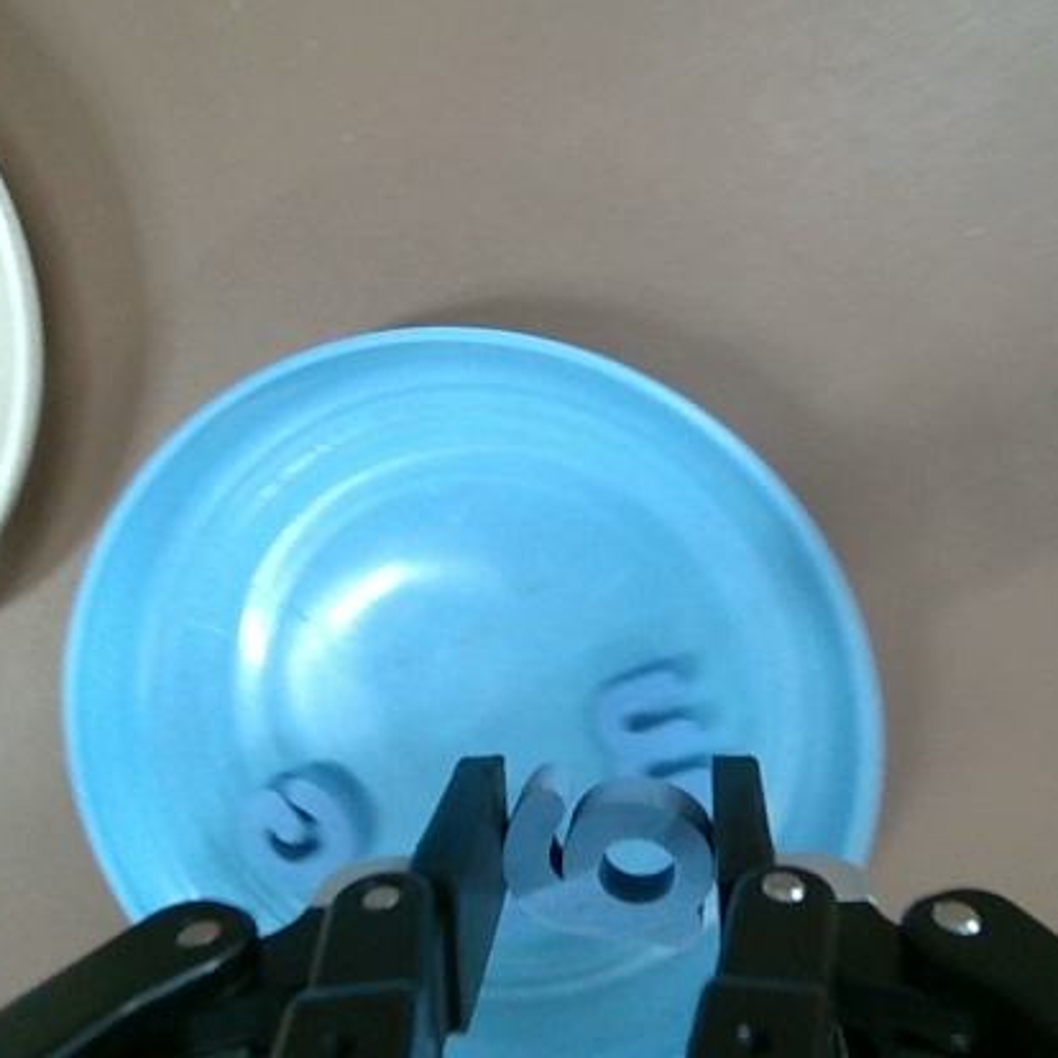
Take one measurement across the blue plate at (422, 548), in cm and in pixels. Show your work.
Actual size ~ 19.2 cm
Edge pixels: (67, 660), (839, 570)
Size in pixels = sqrt((839 - 67)**2 + (660 - 570)**2) = 777 px
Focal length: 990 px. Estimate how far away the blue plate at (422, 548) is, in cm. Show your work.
Depth = focal length * actual size / size in pixels = 990 * 19.2 / 777 = 24.5 cm
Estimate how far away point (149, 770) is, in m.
0.258
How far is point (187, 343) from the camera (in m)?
0.258
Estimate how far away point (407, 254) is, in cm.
25.0
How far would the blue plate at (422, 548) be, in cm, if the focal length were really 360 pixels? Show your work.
Depth = focal length * actual size / size in pixels = 360 * 19.2 / 777 = 8.9 cm
